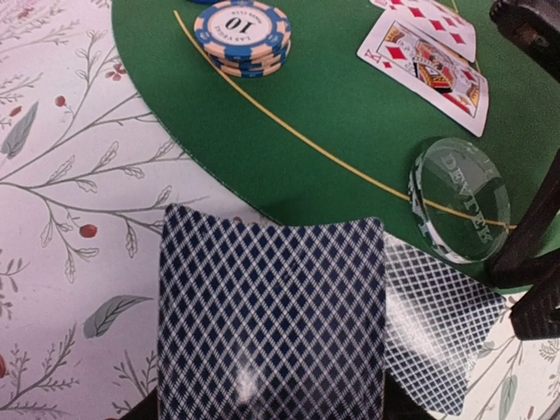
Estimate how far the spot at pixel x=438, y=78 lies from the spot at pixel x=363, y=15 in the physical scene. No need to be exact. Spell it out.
sixty-one millimetres
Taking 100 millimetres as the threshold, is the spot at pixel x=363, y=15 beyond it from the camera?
yes
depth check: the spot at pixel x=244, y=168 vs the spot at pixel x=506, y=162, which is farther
the spot at pixel x=506, y=162
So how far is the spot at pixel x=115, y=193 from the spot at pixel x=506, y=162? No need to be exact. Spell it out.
two hundred four millimetres
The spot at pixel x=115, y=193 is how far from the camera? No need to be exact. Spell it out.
one hundred seven millimetres
